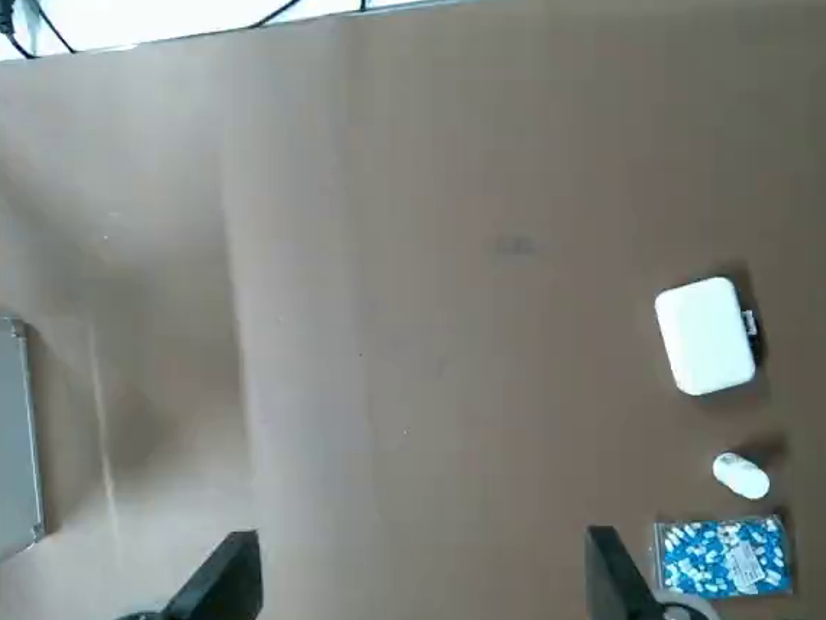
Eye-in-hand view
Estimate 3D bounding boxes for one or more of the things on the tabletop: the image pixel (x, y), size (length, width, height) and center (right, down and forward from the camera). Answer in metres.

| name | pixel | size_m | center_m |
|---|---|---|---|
| small white bottle | [741, 475] | [0.032, 0.031, 0.059] | [0.322, 0.162, 0.523] |

